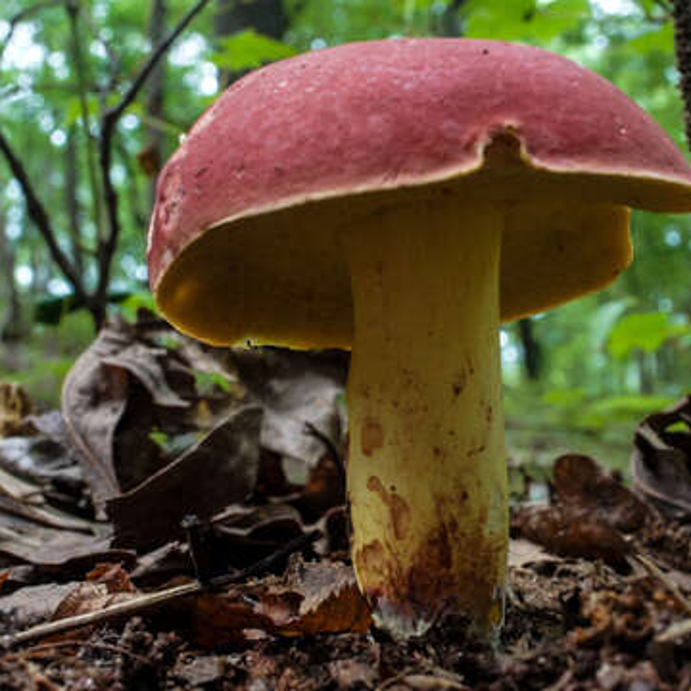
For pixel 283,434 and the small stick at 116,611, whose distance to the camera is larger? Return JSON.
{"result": "pixel 283,434"}

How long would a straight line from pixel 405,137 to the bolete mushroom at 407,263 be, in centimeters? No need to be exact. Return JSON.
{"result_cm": 3}

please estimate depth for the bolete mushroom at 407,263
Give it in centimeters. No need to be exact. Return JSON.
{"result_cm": 17}

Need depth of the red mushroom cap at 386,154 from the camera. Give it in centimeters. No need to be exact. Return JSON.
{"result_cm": 14}

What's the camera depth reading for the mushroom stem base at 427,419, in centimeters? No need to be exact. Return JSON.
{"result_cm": 17}

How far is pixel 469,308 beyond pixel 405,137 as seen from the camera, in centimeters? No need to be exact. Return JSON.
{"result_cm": 3}

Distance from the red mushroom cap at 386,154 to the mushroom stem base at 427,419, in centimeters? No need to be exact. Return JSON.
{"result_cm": 5}

